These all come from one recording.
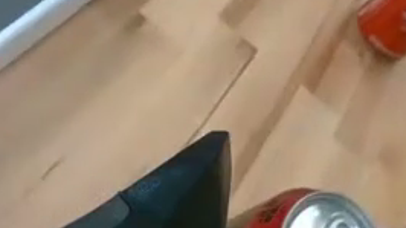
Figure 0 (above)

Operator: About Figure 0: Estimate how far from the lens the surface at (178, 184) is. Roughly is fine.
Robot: 3 inches.
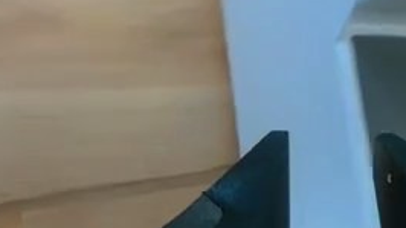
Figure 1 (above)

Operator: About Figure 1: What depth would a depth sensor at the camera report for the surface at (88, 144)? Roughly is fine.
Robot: 8 inches.
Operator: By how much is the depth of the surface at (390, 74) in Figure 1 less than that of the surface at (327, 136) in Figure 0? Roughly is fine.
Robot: 8 inches.
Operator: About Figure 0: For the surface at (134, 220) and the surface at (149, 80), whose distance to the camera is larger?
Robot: The surface at (149, 80).
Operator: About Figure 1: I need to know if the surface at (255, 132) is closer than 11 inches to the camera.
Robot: Yes.
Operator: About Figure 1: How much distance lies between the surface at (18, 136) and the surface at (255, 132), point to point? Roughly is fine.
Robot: 4 inches.
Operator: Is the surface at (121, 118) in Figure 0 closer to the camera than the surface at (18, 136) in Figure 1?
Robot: No.
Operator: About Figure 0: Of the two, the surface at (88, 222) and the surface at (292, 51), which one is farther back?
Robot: The surface at (292, 51).
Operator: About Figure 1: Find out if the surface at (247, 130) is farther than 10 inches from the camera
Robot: No.
